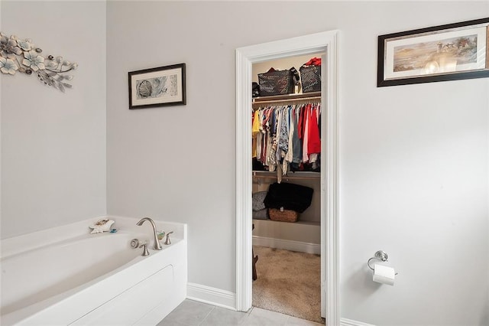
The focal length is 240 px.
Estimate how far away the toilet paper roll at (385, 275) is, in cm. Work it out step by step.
Edges: (373, 272), (395, 276)
Real size ~ 13.6 cm
Size in pixels = sqrt((395 - 373)**2 + (276 - 272)**2) = 22 px
Distance from the camera = focal length * real size / size in pixels = 240 * 13.6 / 22 = 148.4 cm
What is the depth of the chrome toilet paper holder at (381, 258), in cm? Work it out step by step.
Edges: (367, 260), (397, 274)
Real size ~ 20.9 cm
Size in pixels = sqrt((397 - 367)**2 + (274 - 260)**2) = 33 px
Distance from the camera = focal length * real size / size in pixels = 240 * 20.9 / 33 = 152.0 cm
